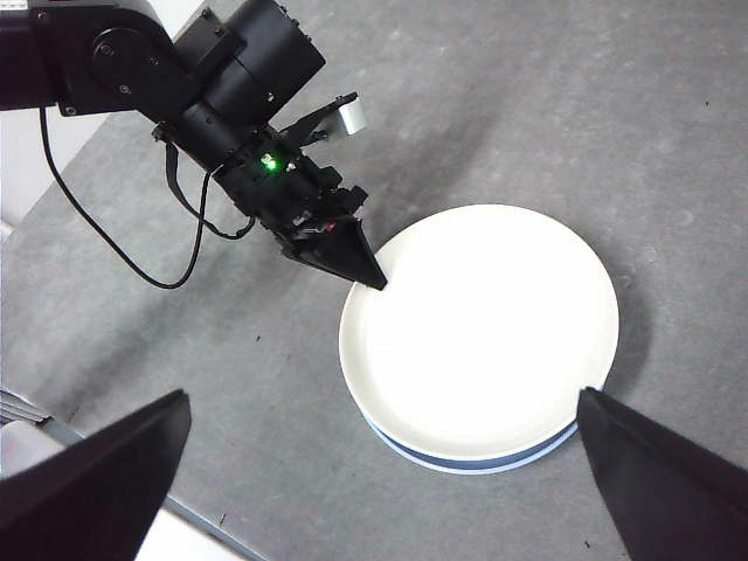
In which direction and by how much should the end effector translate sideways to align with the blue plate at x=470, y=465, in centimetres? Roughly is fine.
Right by 6 cm
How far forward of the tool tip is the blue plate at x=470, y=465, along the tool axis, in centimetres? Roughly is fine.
18 cm
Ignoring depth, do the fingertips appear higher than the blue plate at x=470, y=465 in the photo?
Yes
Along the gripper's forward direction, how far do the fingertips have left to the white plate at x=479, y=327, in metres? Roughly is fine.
0.26 m
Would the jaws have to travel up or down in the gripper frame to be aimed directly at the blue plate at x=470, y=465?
Down
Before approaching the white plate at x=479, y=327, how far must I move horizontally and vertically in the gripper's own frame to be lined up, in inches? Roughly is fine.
Right by 3 in, then down by 4 in
